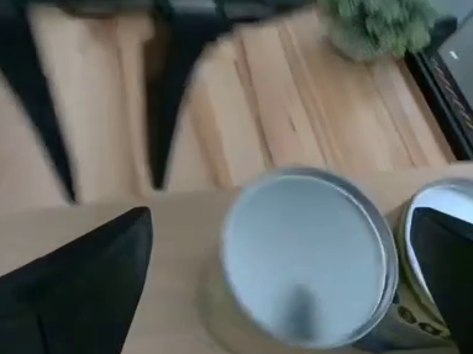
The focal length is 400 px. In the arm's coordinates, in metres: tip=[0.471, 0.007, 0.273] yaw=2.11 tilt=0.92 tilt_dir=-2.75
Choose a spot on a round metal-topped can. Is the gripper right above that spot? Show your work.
Round metal-topped can: pixel (305, 264)
Where the gripper would land: (224, 312)
Error right in the picture ≈ 0.018 m
Error up in the picture ≈ 0.001 m
Picture right, in the arm's axes = (cos(yaw), sin(yaw)) = (cos(2.11), sin(2.11)) = (-0.513, 0.858)
Picture up, in the arm's axes = (-sin(yaw), cos(yaw)) = (-0.858, -0.513)
Move = error right · picture right + error up · picture up = 0.018 · (-0.513, 0.858) + 0.001 · (-0.858, -0.513) = (-0.010, 0.015) m
Target = tip + move = (0.471, 0.007) + (-0.010, 0.015) = (0.461, 0.022) m
Distance to move = √((-0.010)² + 0.015²) = 0.018 m
Lined up (within 0.02 m)? 0.018 < 0.02, so yes
